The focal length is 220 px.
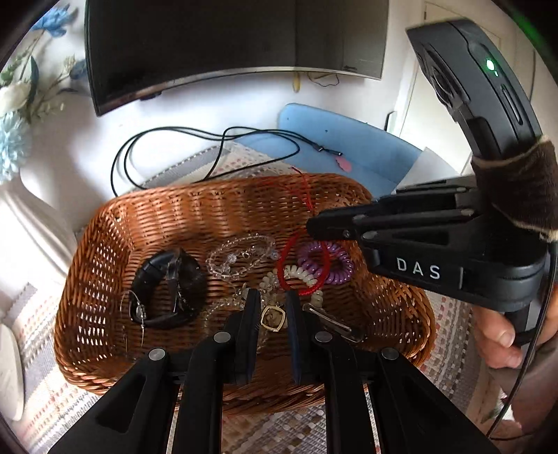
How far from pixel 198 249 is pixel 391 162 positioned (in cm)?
34.7

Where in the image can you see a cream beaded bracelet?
(296, 274)

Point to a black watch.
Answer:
[167,286]

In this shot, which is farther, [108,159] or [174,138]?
[174,138]

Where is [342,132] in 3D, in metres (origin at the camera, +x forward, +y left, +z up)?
(0.362, -0.130, 0.203)

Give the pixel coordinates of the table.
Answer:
(450, 335)

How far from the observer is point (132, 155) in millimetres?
267

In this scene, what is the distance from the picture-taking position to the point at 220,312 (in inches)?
6.27

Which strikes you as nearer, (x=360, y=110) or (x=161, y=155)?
(x=161, y=155)

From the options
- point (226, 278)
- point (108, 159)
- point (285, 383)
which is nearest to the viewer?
point (285, 383)

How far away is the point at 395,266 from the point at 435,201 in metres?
0.067

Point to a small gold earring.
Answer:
(273, 319)

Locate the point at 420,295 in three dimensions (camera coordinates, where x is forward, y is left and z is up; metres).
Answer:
(0.125, -0.105, -0.041)

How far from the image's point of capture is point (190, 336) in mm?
147

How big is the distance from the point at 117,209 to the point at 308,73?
0.576 metres

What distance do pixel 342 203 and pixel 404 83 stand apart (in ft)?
7.197

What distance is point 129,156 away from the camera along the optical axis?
0.862 feet

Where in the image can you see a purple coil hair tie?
(328,262)

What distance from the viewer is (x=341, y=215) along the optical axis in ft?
0.431

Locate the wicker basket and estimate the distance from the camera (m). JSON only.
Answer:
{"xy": [105, 244], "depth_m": 0.170}

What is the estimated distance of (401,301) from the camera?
0.139m

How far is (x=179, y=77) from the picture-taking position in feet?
0.560

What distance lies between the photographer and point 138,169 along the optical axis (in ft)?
0.947
